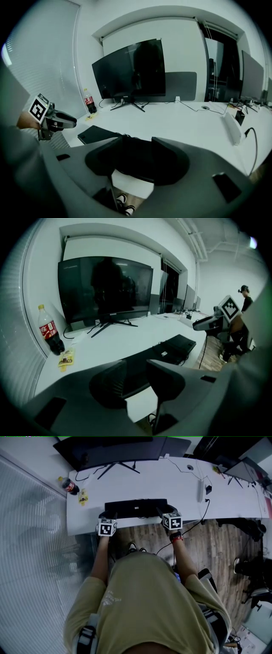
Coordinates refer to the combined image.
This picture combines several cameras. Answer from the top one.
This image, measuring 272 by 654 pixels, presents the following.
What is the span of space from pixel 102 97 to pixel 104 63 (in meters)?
0.343

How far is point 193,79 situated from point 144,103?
474 mm

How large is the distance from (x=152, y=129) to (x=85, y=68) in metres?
0.938

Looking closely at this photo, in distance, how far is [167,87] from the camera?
0.489 meters

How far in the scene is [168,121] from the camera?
0.325 meters

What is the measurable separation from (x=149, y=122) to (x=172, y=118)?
0.139m

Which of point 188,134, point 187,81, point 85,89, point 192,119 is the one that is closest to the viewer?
point 188,134

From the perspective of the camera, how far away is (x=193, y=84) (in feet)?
1.316

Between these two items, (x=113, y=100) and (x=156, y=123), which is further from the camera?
(x=113, y=100)

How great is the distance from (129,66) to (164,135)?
45.6cm

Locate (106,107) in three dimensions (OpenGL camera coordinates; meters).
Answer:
(-0.315, -0.002, -0.633)

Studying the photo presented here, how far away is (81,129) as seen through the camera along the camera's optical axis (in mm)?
363

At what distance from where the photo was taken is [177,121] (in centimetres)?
31.0

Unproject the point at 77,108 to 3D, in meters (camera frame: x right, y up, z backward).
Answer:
(-0.649, -0.016, -0.560)

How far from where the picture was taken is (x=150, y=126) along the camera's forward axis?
31.6 cm

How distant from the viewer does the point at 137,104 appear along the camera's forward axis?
0.621m

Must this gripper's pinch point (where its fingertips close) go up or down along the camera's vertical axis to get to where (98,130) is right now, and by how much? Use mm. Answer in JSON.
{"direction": "down", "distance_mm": 69}

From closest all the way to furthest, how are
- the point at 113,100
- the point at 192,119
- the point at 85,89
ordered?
1. the point at 192,119
2. the point at 85,89
3. the point at 113,100

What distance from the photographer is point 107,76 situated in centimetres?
49.9

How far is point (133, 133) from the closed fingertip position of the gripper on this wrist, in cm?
19.7

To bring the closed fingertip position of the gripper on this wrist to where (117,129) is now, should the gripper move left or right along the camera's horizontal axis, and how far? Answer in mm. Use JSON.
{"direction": "left", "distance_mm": 99}

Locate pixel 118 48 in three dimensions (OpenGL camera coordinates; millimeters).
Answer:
(-235, 766, -649)

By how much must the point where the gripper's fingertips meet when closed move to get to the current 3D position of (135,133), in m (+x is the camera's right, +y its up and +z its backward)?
(0.000, -0.070, -0.181)

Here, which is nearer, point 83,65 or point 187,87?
point 187,87

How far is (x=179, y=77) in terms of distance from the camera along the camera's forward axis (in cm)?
42.2

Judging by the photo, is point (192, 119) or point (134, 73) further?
point (134, 73)

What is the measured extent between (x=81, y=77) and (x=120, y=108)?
592 millimetres
